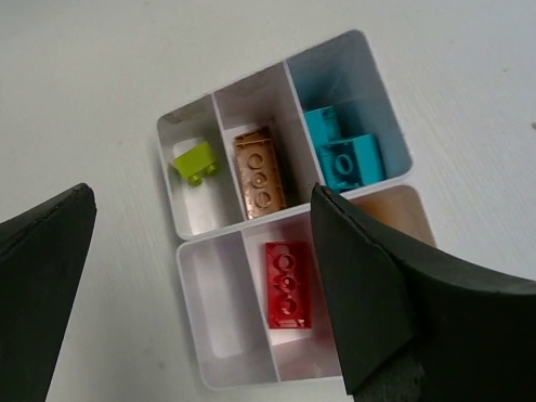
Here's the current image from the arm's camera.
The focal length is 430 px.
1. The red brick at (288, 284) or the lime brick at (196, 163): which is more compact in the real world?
the lime brick
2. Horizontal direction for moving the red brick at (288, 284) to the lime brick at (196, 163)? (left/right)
left
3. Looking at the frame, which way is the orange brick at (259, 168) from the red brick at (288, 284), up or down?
up
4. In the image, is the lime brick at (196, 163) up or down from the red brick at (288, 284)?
up
